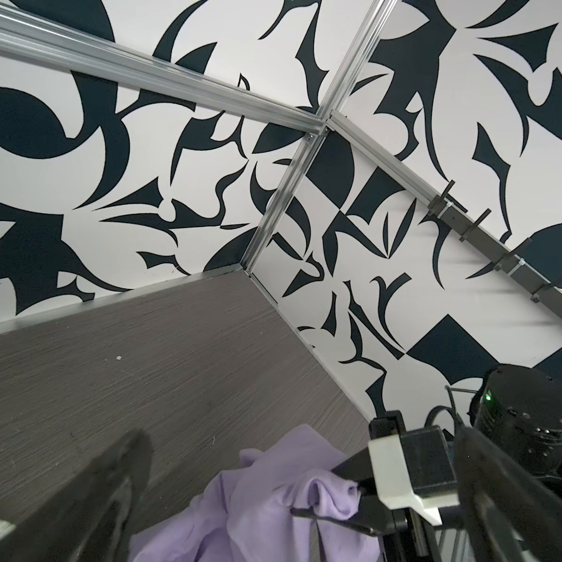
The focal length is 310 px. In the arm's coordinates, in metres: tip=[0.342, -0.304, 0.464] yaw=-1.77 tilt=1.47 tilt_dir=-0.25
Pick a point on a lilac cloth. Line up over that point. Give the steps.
Lilac cloth: pixel (237, 523)
Where the gripper would land: below the image
Error right in the image ≈ 0.064 m
Error up in the image ≈ 0.066 m
Image right, in the arm's axes = (cos(yaw), sin(yaw)) = (cos(-1.77), sin(-1.77)) = (-0.198, -0.980)
Image up, in the arm's axes = (-sin(yaw), cos(yaw)) = (0.980, -0.198)
Move = error right × image right + error up × image up = 0.064 × (-0.198, -0.980) + 0.066 × (0.980, -0.198) = (0.052, -0.076) m
Target = tip + move = (0.342, -0.304) + (0.052, -0.076) = (0.394, -0.380) m
Length of the move = √(0.052² + (-0.076)²) = 0.092 m
Lined up before the move (within 0.02 m)? 0.092 ≥ 0.02, so no
